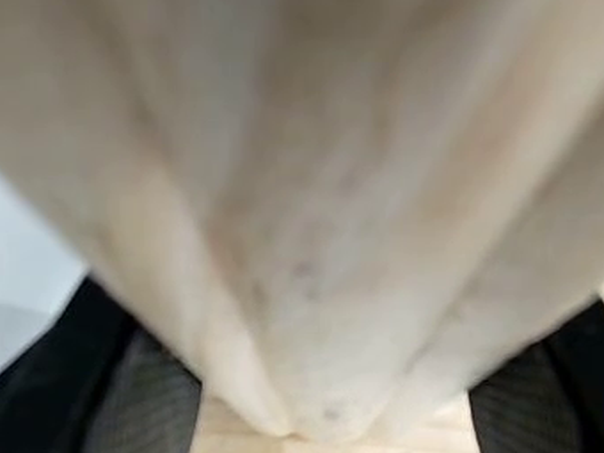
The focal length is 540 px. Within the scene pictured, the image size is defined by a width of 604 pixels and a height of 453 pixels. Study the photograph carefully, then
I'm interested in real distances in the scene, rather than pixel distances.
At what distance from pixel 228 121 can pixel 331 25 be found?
1.4 cm

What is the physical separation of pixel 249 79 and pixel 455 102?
0.062 feet

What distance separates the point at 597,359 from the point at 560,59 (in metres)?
0.036

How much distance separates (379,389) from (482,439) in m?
0.019

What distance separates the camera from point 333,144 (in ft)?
0.170

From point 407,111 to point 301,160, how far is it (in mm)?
11

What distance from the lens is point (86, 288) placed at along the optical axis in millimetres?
69

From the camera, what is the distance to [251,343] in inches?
2.74

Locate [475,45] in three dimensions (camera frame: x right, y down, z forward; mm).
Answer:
(15, -15, 45)

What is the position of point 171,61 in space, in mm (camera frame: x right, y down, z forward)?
(-12, -16, 51)

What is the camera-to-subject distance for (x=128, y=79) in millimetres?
52

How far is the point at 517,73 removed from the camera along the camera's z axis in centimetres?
4.6

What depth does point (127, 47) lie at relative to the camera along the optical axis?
0.167 feet

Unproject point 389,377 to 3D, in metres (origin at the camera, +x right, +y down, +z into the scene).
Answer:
(0.012, 0.020, 0.072)

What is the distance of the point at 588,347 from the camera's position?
6.3cm

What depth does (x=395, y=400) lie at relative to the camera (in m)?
0.077

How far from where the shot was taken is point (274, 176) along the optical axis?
0.180ft
